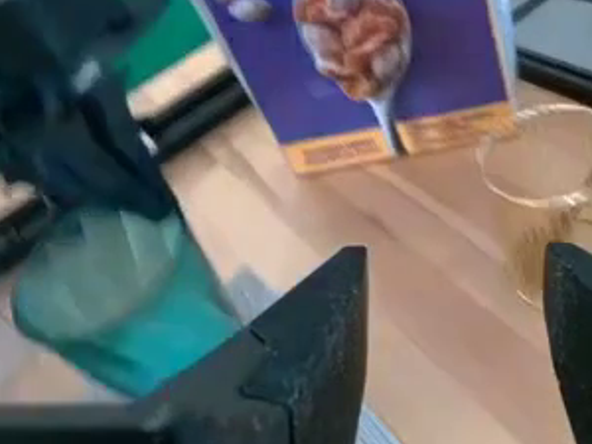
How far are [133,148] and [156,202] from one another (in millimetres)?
30

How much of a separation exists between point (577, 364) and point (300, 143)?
477mm

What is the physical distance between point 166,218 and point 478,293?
0.208m

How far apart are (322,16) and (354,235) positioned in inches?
6.66

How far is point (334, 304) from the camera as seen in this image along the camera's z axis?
0.265 ft

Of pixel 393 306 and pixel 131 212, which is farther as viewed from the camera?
pixel 393 306

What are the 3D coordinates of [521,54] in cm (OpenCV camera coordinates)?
(20.4, -15.2, 54.7)

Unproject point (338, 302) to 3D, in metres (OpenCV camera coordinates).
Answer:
(0.006, 0.010, 0.081)

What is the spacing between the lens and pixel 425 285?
0.442 meters

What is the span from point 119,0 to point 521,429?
0.303 m

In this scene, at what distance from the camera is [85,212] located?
34.8 centimetres

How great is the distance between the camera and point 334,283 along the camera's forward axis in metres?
0.088

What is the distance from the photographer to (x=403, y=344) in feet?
1.370

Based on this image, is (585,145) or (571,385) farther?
(585,145)

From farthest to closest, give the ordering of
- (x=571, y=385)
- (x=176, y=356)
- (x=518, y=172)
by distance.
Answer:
(x=518, y=172) → (x=176, y=356) → (x=571, y=385)

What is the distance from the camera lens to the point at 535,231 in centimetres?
35.2

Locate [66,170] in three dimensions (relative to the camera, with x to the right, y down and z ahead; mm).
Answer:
(-107, -25, 320)

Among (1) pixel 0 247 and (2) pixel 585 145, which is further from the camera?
(1) pixel 0 247

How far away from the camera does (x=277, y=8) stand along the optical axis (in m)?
0.468

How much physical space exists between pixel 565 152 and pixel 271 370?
348mm

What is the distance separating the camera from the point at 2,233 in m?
0.688

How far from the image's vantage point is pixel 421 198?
0.501 meters

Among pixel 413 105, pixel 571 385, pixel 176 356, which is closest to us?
pixel 571 385
